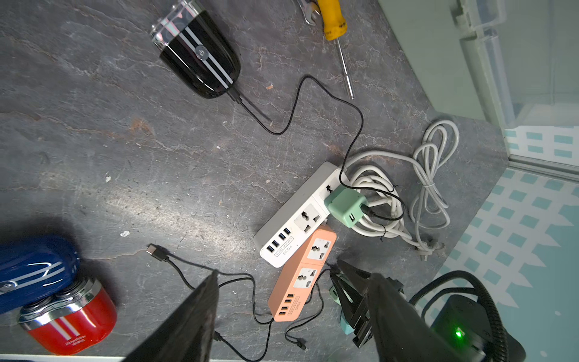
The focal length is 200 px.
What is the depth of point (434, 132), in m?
0.392
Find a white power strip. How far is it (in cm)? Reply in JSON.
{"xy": [294, 225], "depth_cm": 27.9}
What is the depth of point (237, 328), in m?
0.326
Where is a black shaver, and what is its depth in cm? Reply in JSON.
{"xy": [197, 53], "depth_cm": 17.3}
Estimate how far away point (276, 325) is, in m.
0.366
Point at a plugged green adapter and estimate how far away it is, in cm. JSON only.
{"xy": [344, 205], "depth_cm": 26.1}
